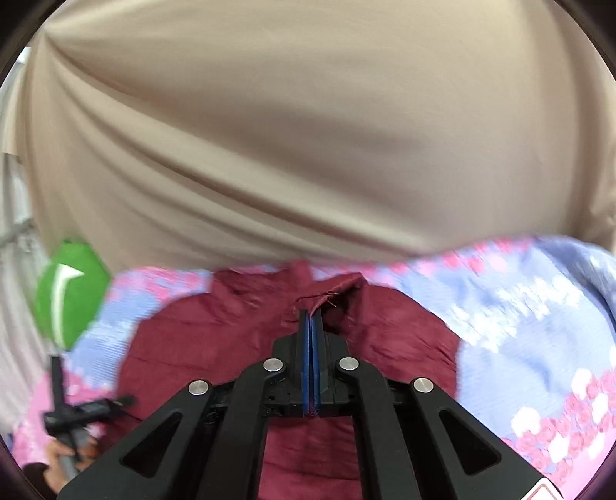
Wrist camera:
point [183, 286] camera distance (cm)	44
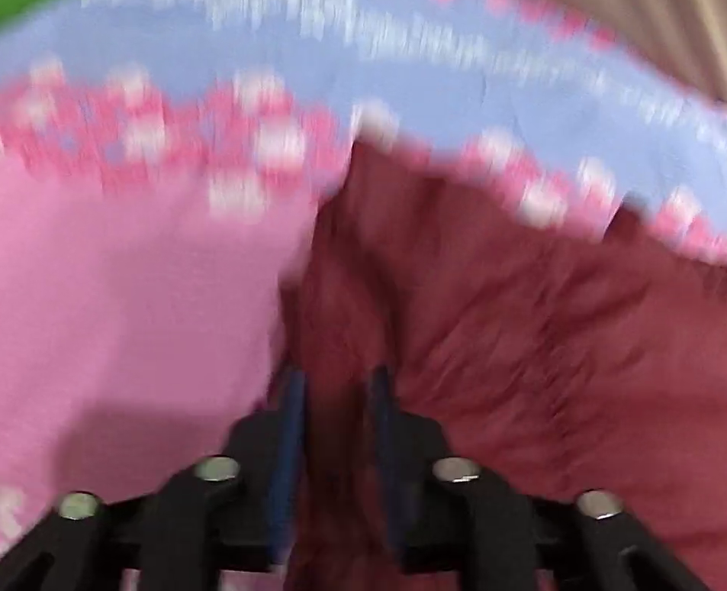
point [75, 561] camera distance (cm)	5
